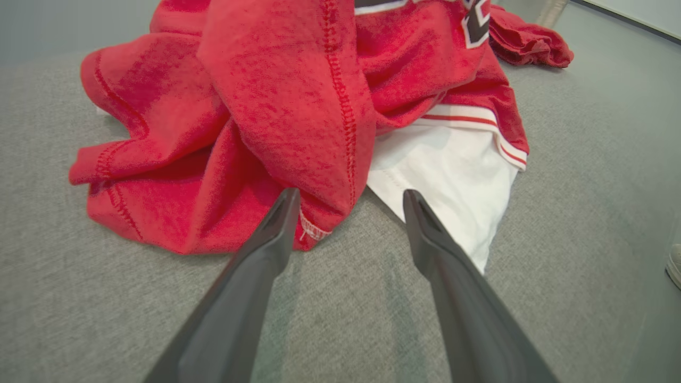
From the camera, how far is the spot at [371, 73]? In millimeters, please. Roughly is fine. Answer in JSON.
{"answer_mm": 124}
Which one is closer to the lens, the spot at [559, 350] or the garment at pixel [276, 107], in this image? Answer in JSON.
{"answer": "garment at pixel [276, 107]"}
